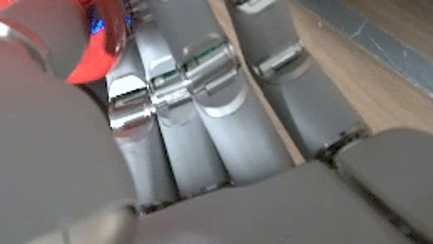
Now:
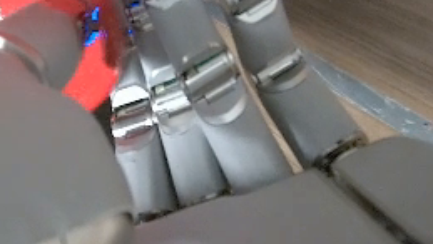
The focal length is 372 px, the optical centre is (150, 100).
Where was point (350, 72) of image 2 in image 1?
[412, 44]
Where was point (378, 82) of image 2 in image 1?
out of view
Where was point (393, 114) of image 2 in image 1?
out of view
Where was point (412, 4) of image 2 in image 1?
out of view
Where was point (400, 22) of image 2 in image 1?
out of view
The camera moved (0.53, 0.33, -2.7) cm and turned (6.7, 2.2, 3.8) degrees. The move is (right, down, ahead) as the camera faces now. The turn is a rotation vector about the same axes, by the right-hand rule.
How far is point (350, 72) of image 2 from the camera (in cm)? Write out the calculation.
Same point in image 1: (412, 44)
Lens distortion: small, but non-square pixels can throw off triangulation
Estimated depth ≈ 23.2 cm
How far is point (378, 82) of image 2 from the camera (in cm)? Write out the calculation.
Same point in image 1: out of view, so can't triangulate
Estimated depth ≈ 22.0 cm
